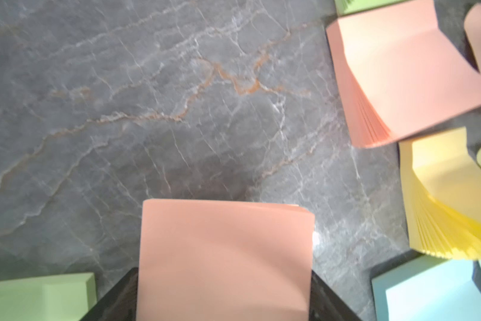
Prompt: Which way is the green page at pixel [19, 313] from the hand, and how far along each of the hand's axes?
[A] left by 3.7 inches, down by 0.5 inches, back by 0.3 inches [B] right by 3.7 inches, down by 0.5 inches, back by 0.3 inches
Response: A

